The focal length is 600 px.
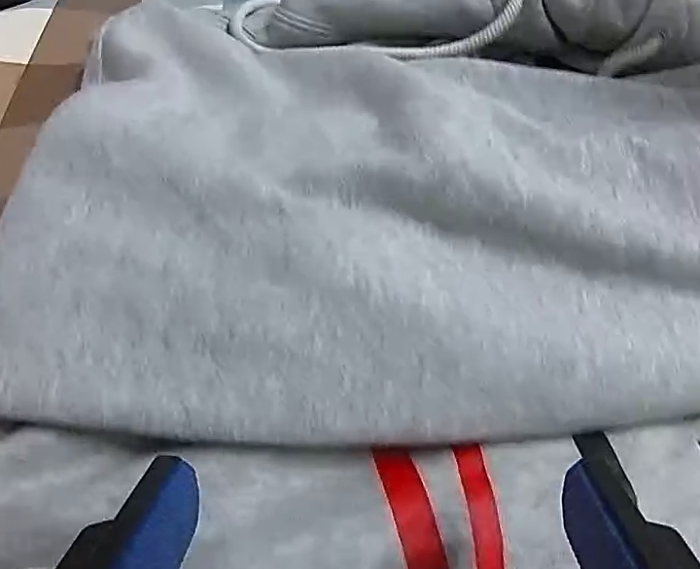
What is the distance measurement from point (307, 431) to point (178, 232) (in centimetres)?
6.1

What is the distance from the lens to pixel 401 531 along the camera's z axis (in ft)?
0.397

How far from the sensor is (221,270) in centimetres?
14.6

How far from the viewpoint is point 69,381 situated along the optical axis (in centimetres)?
13.0

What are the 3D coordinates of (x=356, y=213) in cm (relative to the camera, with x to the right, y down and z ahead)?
(0.2, -1.9, 15.6)

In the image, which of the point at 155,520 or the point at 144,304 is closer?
the point at 155,520

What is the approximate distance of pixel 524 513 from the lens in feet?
0.403

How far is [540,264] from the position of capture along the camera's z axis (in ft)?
0.502

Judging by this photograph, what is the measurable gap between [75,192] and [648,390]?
162 millimetres

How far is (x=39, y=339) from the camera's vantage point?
0.441 feet

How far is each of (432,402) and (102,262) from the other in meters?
0.090

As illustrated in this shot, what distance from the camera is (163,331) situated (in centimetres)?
13.9

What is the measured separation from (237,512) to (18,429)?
60 millimetres

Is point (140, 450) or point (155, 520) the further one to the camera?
point (140, 450)

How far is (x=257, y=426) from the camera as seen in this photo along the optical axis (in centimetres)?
13.2

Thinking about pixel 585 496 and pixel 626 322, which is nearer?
pixel 585 496

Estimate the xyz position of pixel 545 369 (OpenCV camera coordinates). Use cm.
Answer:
(4.7, 2.0, 13.7)

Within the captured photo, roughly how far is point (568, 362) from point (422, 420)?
0.039m

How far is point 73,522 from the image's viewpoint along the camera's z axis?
115mm

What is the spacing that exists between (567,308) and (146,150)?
122mm

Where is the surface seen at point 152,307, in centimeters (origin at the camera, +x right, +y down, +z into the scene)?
(-4.9, 0.5, 14.1)
